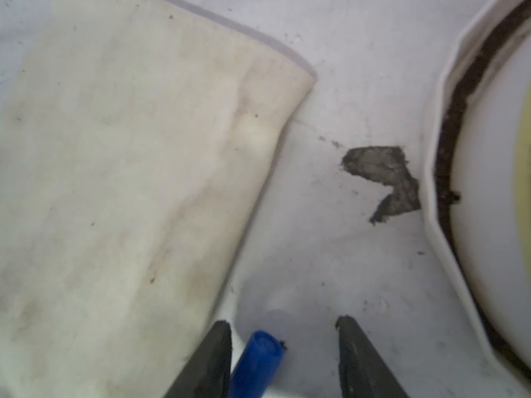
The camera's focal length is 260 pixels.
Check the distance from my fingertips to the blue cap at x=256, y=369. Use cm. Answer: about 1.4 centimeters
